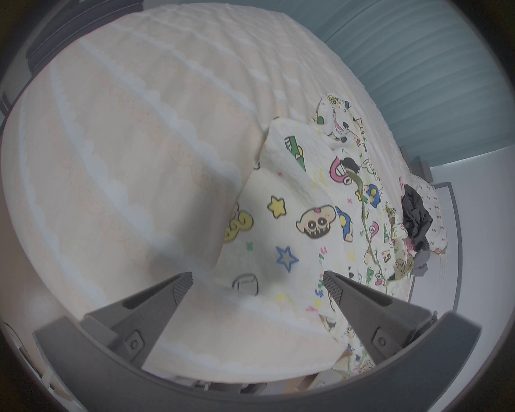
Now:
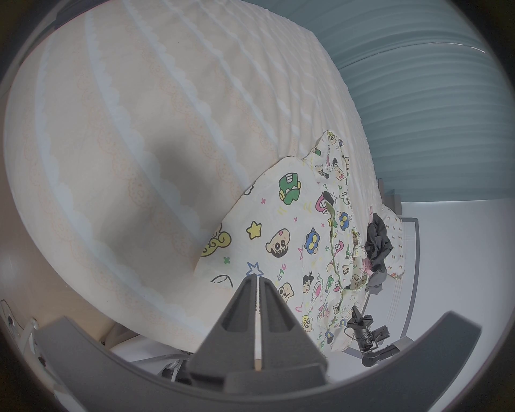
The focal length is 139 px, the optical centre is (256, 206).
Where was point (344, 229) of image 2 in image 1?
[375, 206]
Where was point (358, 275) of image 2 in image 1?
[402, 259]
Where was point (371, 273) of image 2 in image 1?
[414, 253]
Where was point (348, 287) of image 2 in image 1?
[392, 277]
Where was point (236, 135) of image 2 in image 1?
[194, 111]
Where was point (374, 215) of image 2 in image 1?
[405, 186]
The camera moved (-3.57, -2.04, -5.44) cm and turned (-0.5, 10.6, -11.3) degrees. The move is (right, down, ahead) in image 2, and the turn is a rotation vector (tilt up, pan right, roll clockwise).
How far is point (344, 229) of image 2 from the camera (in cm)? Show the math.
Match in image 1: (375, 206)
Lens distortion: too large to triangulate
Estimated depth: about 32.7 cm
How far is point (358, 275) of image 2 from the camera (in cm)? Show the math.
Match in image 1: (402, 259)
Lens distortion: too large to triangulate
Estimated depth: about 39.7 cm
